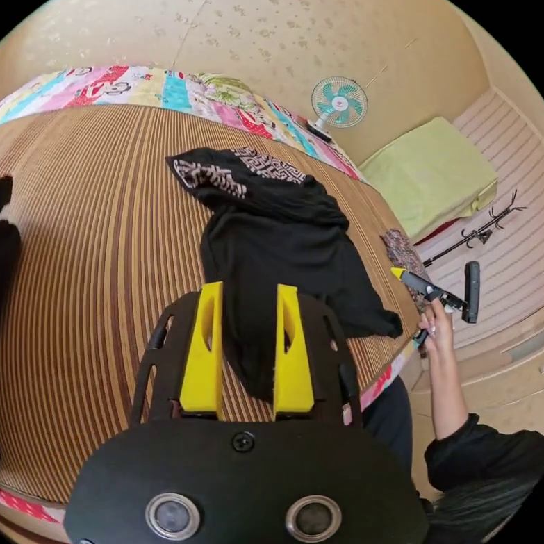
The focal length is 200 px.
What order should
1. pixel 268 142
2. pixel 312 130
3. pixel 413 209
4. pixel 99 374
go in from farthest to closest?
1. pixel 413 209
2. pixel 312 130
3. pixel 268 142
4. pixel 99 374

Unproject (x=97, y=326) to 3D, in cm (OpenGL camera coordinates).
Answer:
(-18.2, -5.4, -14.7)

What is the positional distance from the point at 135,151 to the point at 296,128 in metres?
1.07

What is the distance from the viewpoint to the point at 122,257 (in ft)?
0.65

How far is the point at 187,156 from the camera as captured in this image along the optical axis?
354 mm

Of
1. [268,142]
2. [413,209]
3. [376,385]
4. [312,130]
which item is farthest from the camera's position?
[413,209]

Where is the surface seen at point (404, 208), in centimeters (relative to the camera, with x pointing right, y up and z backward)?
(134.6, 66.0, -169.0)

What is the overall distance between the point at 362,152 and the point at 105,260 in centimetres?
237.5

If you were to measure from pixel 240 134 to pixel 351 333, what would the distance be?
67.6 cm

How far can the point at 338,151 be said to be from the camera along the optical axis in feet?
3.99

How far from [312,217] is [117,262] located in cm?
39.3

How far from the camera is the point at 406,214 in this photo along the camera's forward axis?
5.518 ft

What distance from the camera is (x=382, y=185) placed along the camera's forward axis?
1827 mm

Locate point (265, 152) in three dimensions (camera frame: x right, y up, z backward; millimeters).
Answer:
(-13, 393, -582)

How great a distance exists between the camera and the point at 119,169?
0.25m

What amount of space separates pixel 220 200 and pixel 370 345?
1.376 ft

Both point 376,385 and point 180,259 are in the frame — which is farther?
point 376,385

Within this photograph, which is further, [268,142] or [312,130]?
[312,130]

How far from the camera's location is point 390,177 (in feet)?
5.72

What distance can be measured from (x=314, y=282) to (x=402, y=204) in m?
1.96

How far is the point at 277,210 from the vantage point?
0.39 meters

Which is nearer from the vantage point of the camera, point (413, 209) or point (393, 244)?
point (393, 244)

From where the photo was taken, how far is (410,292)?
0.70 m
